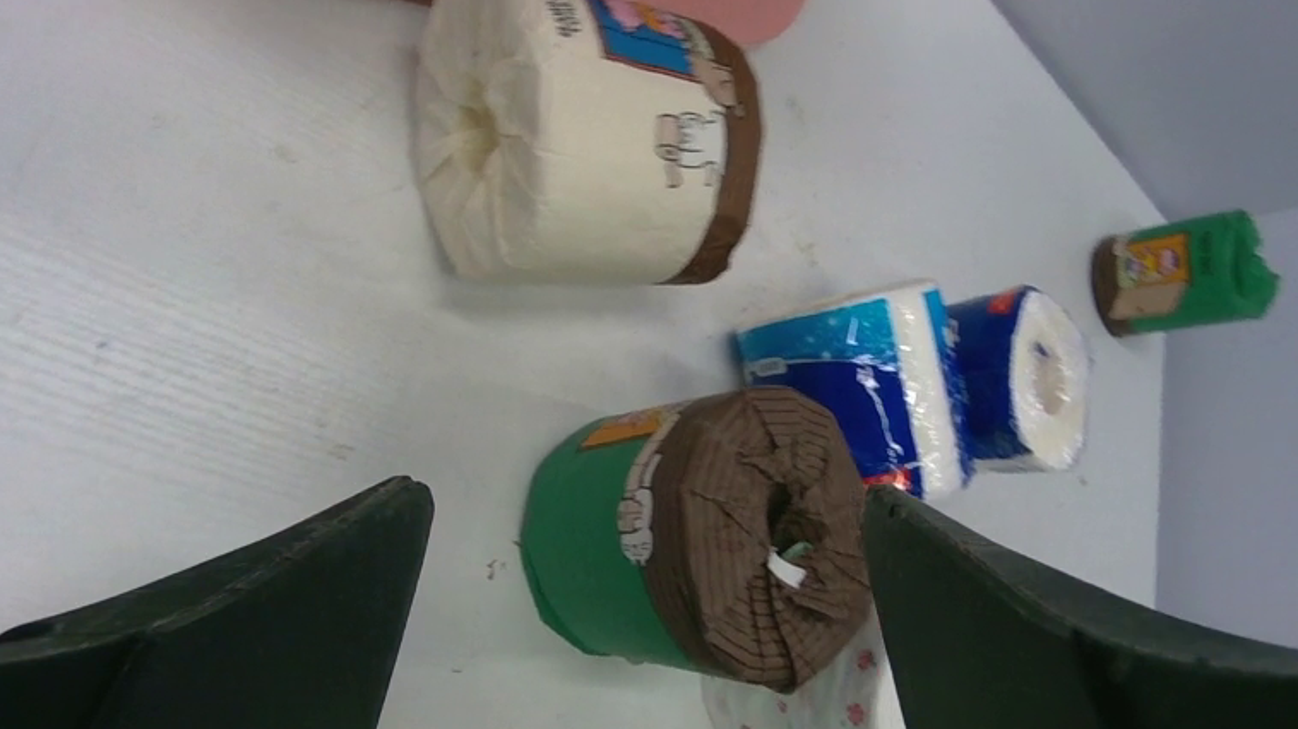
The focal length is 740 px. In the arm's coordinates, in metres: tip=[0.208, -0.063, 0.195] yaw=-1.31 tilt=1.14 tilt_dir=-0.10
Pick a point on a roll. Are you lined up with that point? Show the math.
Roll: at (588, 144)
Going straight down, the gripper lands at: (365, 499)
Gap right in the image: about 0.039 m
Gap up in the image: about 0.124 m
Image right, in the arm's axes = (cos(yaw), sin(yaw)) = (cos(-1.31), sin(-1.31)) = (0.258, -0.966)
Image up, in the arm's axes = (-sin(yaw), cos(yaw)) = (0.966, 0.258)
Move = gap right * image right + gap up * image up = 0.039 * (0.258, -0.966) + 0.124 * (0.966, 0.258) = (0.130, -0.006) m
New position = tip + move = (0.208, -0.063) + (0.130, -0.006) = (0.338, -0.069) m
Distance to move = sqrt(0.130^2 + (-0.006)^2) = 0.130 m
Lined up (within 0.02 m)? 0.130 >= 0.02, so no
